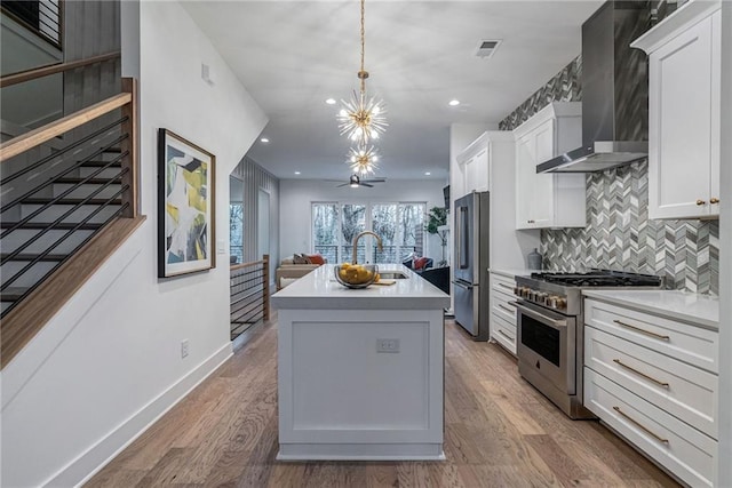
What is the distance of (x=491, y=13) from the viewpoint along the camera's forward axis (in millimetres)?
2922

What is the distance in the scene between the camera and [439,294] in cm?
212

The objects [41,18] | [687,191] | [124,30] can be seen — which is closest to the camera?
[687,191]

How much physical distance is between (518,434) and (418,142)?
524 centimetres

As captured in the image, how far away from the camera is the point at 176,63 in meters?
2.85

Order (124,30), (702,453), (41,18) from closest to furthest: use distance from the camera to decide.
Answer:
(702,453)
(124,30)
(41,18)

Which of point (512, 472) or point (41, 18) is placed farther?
point (41, 18)

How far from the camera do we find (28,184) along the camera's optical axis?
9.30ft

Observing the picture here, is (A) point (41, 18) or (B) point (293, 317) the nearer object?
(B) point (293, 317)

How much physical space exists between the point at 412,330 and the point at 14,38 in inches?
153

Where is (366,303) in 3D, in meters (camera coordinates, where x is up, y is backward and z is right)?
(-0.31, -2.04, 0.00)

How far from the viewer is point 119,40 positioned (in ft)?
11.0

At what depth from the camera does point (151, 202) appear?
2566mm

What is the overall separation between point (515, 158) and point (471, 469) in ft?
11.2

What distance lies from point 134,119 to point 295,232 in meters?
8.70

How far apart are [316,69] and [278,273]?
474 centimetres

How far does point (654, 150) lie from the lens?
2352 mm

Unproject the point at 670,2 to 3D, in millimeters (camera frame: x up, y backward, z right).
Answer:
(1614, -2629, 2038)

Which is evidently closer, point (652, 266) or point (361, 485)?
point (361, 485)

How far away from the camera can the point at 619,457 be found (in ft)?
7.09

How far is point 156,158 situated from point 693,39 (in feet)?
10.5

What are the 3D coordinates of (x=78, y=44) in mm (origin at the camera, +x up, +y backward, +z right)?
(1680, -3299, -2414)

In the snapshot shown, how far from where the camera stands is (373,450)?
2.12 meters
